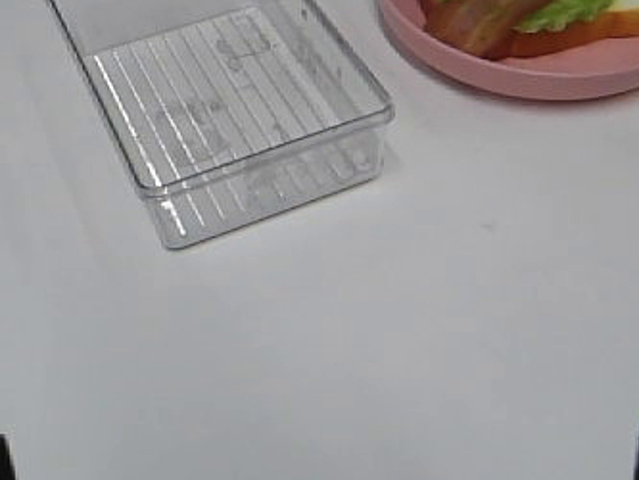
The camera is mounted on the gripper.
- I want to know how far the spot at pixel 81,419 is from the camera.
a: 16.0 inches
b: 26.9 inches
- a
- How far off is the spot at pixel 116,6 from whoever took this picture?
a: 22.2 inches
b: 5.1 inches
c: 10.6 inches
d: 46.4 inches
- a
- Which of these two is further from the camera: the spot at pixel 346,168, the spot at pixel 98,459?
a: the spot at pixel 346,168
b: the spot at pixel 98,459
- a
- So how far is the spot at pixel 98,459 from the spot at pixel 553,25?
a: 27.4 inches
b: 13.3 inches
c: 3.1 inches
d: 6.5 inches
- b
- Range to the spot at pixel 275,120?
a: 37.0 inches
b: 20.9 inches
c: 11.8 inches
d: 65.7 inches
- b
